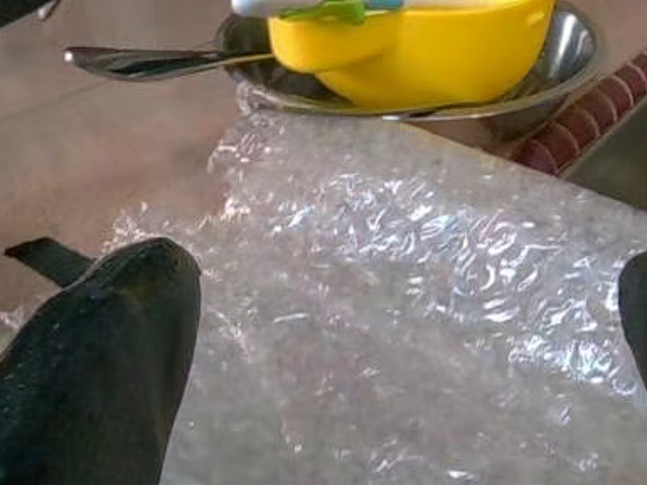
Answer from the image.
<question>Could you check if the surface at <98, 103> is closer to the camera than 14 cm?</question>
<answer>no</answer>
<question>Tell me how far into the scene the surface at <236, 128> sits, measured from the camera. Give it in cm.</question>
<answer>approximately 21.2 cm</answer>
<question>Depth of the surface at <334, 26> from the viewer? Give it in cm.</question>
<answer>approximately 22.3 cm</answer>
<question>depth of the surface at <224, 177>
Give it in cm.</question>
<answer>approximately 20.1 cm</answer>
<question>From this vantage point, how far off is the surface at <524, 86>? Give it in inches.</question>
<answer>approximately 10.4 in</answer>
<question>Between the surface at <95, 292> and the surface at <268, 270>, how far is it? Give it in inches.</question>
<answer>approximately 3.5 in</answer>
